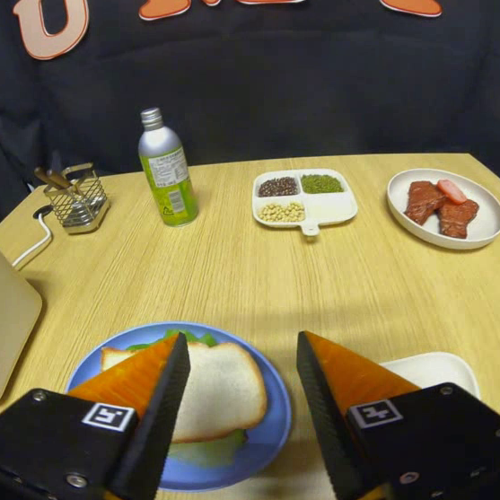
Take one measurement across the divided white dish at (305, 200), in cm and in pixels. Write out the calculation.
Real span ≈ 16.3 cm
Edge pixels: (252, 204), (356, 201)
Span in pixels = √((356 - 252)² + (204 - 201)²) = 104 px
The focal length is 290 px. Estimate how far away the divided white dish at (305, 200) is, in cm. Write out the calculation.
Depth = focal length × real span / span in pixels = 290 × 16.3 / 104 = 45.5 cm
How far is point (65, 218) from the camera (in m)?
0.454
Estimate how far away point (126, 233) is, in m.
0.449
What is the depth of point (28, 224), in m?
0.505
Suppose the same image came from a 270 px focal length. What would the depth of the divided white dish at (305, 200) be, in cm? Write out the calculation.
Depth = focal length × real span / span in pixels = 270 × 16.3 / 104 = 42.3 cm
